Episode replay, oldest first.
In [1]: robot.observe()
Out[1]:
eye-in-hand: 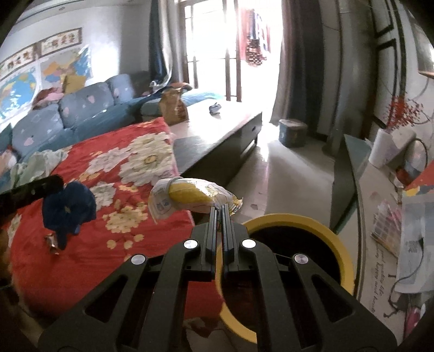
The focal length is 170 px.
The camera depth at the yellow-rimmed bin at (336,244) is 9.9 in.
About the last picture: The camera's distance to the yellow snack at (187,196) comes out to 5.7 in.
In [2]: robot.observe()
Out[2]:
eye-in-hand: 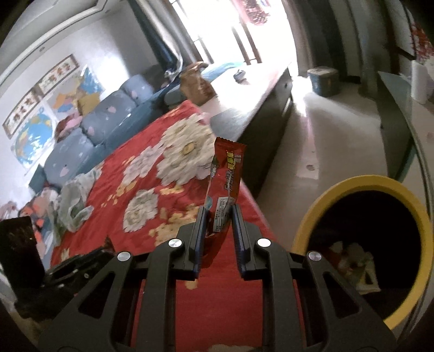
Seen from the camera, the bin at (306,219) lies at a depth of 8.6 in.
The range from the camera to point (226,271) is 6.4 in.
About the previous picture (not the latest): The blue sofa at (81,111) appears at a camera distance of 70.7 in.
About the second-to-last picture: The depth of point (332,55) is 43.9 in.
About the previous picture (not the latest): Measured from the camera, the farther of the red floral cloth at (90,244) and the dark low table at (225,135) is the dark low table.
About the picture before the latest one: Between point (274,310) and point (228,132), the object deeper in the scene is point (228,132).
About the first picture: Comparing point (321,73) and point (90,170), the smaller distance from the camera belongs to point (90,170).
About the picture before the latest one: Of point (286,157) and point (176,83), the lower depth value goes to point (286,157).
